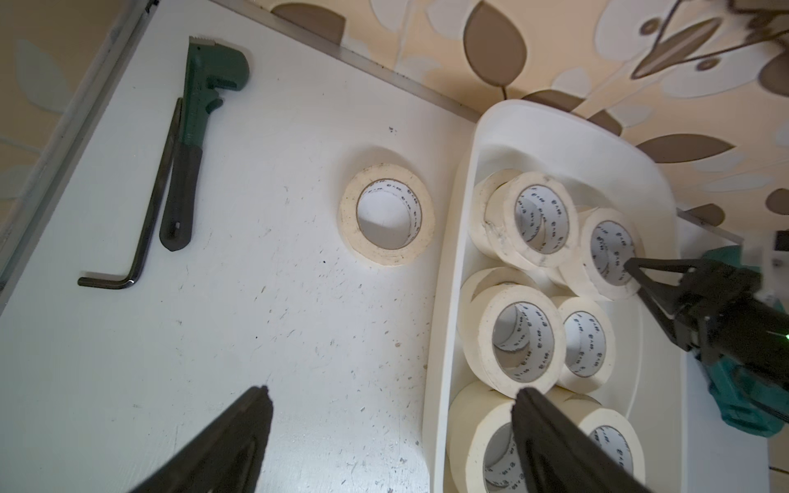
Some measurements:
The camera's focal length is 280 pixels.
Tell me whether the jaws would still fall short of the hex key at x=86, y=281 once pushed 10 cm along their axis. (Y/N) Y
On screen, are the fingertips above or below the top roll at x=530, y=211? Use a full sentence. In the picture, the fingertips are below the top roll at x=530, y=211.
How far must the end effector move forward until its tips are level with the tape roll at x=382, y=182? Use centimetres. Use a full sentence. Ignoring sideways offset, the tape roll at x=382, y=182 is ahead of the fingertips along the gripper's pointing direction by 26.3 cm.
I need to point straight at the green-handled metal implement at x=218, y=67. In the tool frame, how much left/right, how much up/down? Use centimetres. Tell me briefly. Go 19.6 cm left and 11.6 cm up.
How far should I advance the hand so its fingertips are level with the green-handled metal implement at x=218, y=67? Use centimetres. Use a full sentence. Moving straight along its axis, the tool tip reaches the level of the green-handled metal implement at x=218, y=67 after 29.7 cm.
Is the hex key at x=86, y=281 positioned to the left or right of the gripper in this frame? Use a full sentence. From the hand's current position, the hex key at x=86, y=281 is to the left.
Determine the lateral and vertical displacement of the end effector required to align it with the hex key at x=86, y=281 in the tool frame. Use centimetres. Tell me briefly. Shift 29.0 cm left and 5.7 cm down.
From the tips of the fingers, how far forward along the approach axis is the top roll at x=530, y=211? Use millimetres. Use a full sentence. The along-axis distance from the fingertips to the top roll at x=530, y=211 works out to 294 mm.
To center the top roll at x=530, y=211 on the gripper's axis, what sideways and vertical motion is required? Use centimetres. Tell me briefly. The gripper should go 18.8 cm right and 4.3 cm down.
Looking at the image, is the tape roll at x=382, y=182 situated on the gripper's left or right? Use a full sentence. To line up with the tape roll at x=382, y=182, the gripper must shift left.
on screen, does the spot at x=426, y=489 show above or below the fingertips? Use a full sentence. The spot at x=426, y=489 appears below the fingertips in the photo.
